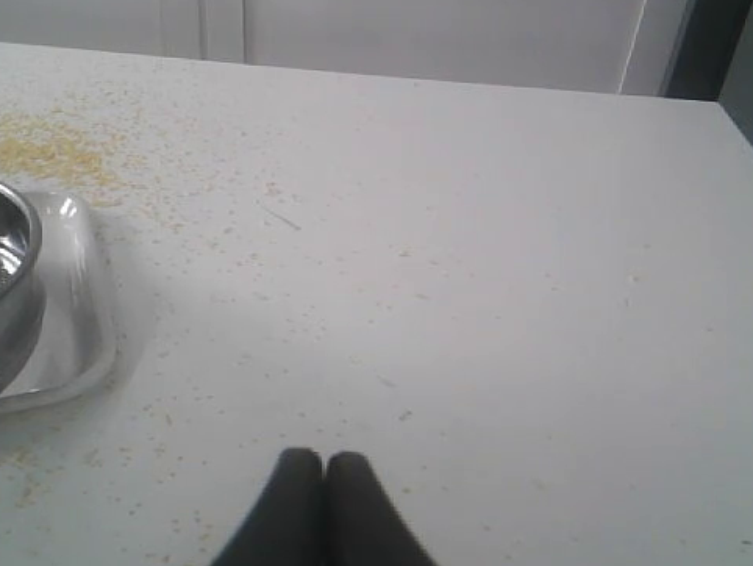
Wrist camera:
Would the tray at pixel 80,305 need to move right to be level horizontally with the gripper, the gripper staying put? Reply YES or NO. Answer: YES
As the camera sees it, how much left or right, up or down, and forward or back does the tray at pixel 80,305 need to travel to get to the sieve at pixel 0,238? Answer: left by 0.041 m, up by 0.035 m, back by 0.002 m
